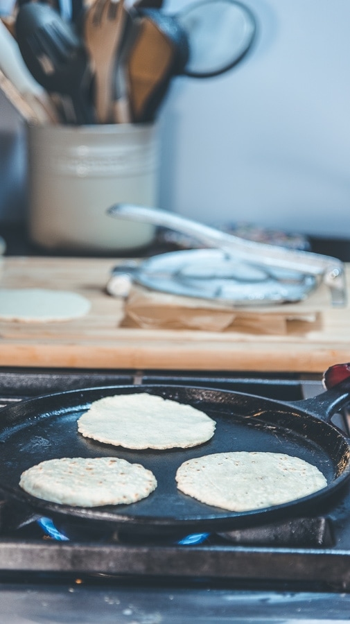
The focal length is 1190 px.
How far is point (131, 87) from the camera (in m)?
1.386
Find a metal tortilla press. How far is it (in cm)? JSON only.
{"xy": [225, 266], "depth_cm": 133.6}
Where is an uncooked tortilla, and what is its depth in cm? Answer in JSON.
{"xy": [248, 480], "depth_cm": 91.9}
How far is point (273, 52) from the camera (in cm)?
149.0
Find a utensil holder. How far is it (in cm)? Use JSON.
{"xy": [91, 186], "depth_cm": 139.8}
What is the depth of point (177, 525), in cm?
85.2
